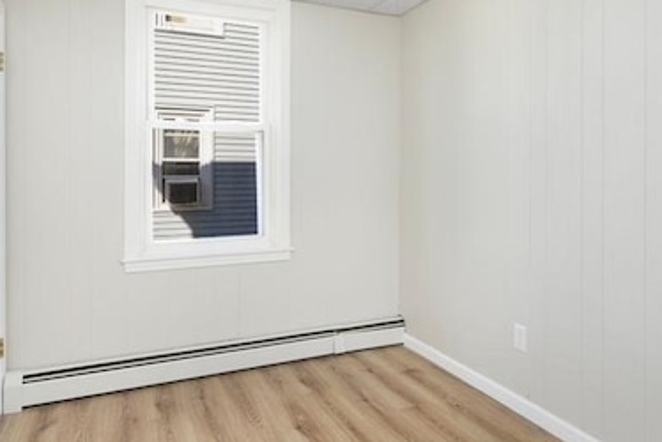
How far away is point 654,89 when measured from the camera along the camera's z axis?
1919 mm

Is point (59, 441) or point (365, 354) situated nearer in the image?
point (59, 441)

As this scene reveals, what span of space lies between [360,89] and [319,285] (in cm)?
147

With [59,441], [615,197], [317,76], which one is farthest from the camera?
[317,76]

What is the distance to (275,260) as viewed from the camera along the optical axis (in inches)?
135

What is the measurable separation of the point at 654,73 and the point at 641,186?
464 mm

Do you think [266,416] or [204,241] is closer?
[266,416]

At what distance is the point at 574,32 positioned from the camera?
2229 millimetres

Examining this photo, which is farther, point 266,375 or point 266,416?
point 266,375

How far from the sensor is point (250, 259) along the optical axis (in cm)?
335

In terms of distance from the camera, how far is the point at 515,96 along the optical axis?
2603 millimetres

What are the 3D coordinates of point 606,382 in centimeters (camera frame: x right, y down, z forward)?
(123, 71, 221)

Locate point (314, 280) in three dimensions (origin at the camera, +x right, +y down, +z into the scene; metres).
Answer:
(-0.11, 0.41, 3.55)

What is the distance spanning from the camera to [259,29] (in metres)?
3.37

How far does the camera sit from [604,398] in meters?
2.22

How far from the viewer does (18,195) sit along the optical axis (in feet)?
9.10

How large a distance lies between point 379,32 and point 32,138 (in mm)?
2412

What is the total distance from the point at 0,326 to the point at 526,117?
9.80ft

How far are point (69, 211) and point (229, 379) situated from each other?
1397 millimetres

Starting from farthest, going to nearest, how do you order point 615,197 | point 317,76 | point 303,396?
1. point 317,76
2. point 303,396
3. point 615,197

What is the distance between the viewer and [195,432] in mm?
2559

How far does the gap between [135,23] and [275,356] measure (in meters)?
2.31

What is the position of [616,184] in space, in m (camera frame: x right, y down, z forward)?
(1.25, -0.16, 2.10)
